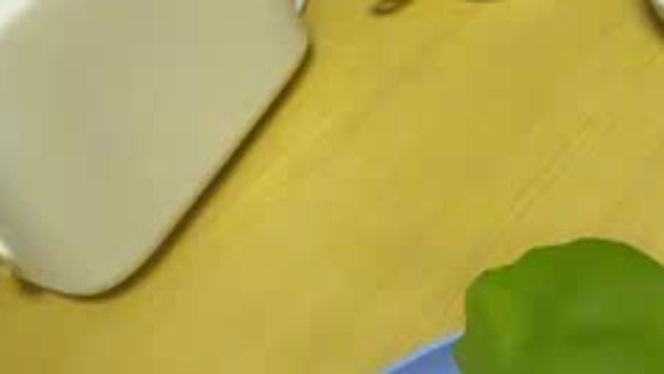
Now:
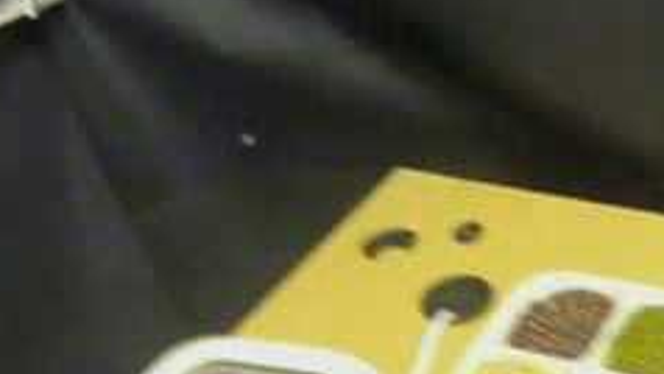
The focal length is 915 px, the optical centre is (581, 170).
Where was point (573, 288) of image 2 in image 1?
out of view
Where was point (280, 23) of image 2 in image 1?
out of view
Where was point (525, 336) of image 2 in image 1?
out of view
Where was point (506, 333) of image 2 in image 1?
out of view
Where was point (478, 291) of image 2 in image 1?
out of view
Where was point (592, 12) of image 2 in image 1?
out of view
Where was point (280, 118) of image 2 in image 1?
out of view
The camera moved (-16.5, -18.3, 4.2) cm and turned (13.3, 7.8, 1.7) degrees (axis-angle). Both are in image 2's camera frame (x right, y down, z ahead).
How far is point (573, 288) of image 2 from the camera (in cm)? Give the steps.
Same point in image 1: out of view, so can't triangulate
Estimated depth ≈ 62.9 cm
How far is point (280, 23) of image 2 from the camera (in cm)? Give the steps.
Same point in image 1: out of view, so can't triangulate
Estimated depth ≈ 82.4 cm
